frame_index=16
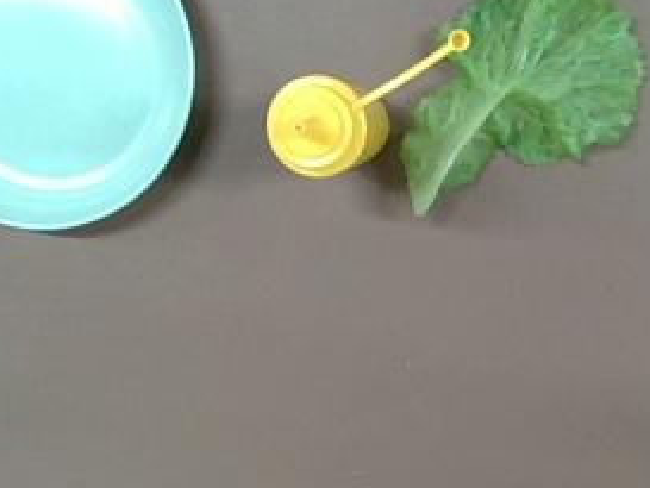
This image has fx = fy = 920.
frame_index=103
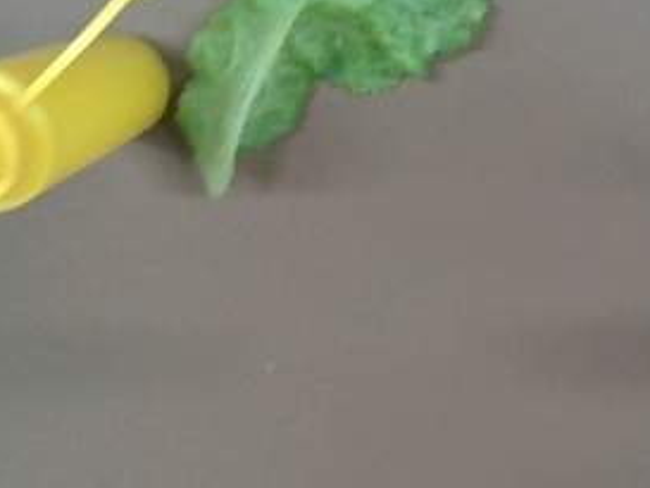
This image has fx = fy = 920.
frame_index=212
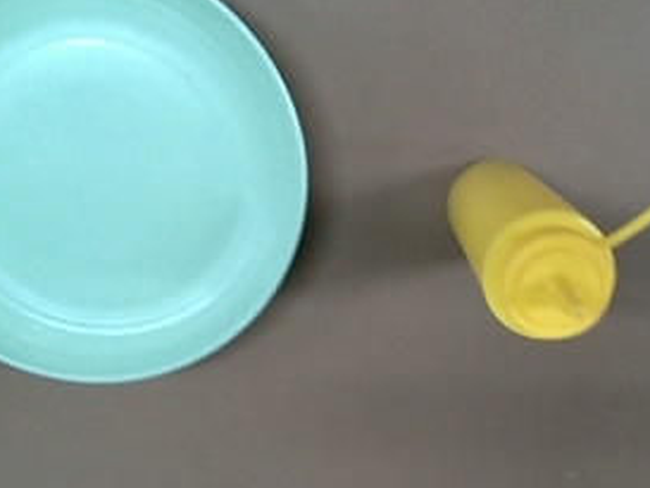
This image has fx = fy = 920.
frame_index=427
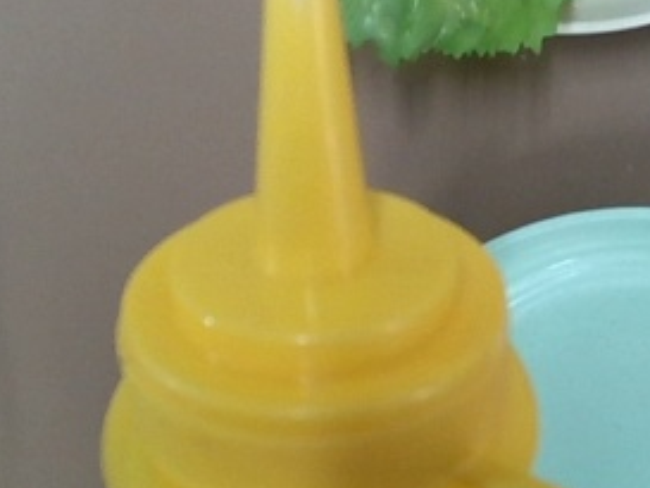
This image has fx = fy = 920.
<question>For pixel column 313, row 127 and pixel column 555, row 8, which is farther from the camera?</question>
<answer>Pixel column 555, row 8</answer>
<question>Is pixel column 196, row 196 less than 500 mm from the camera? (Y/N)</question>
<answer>Y</answer>
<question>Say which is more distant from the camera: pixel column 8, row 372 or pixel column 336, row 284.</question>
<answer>Pixel column 8, row 372</answer>
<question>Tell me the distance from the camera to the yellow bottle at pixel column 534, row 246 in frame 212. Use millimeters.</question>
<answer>~310 mm</answer>
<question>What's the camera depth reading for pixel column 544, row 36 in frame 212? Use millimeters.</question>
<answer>~438 mm</answer>
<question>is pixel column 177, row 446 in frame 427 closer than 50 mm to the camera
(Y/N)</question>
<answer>N</answer>
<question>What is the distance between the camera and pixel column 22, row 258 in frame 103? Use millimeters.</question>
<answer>~480 mm</answer>
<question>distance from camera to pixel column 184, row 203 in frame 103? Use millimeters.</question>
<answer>~460 mm</answer>
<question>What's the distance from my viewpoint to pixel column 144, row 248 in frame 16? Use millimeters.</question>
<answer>~610 mm</answer>
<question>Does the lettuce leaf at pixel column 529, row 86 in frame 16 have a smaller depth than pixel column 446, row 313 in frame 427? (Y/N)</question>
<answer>N</answer>
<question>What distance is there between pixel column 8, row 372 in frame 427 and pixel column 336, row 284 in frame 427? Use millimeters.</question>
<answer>~347 mm</answer>
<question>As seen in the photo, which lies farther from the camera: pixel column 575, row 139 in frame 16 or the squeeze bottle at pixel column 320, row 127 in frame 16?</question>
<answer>Pixel column 575, row 139 in frame 16</answer>
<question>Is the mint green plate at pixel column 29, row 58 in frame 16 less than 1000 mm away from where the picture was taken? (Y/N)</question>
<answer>Y</answer>
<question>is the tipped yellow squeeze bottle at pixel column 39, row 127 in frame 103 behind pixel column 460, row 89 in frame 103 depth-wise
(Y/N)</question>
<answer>N</answer>
